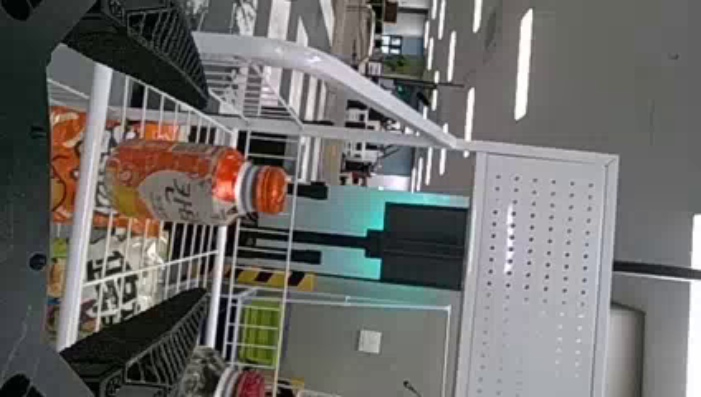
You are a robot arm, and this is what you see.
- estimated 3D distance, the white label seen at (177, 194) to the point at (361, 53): 9.53 metres.
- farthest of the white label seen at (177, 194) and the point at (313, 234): The point at (313, 234).
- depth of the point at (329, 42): 6.57 metres.
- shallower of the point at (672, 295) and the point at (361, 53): The point at (672, 295).
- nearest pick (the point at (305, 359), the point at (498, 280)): The point at (498, 280).
